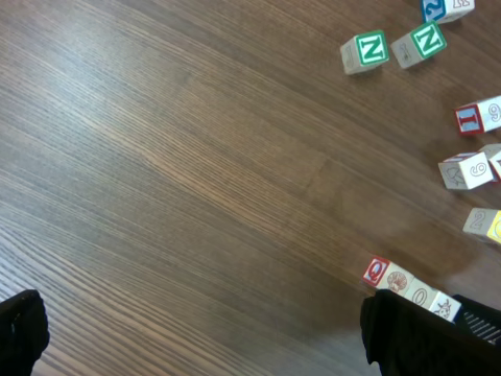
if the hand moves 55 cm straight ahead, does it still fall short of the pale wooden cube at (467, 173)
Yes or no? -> no
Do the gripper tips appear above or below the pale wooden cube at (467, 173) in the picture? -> below
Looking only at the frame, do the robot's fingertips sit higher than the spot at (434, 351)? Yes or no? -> yes
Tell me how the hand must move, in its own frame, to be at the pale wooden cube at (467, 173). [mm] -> 257 mm to the right, 62 mm down, 236 mm forward
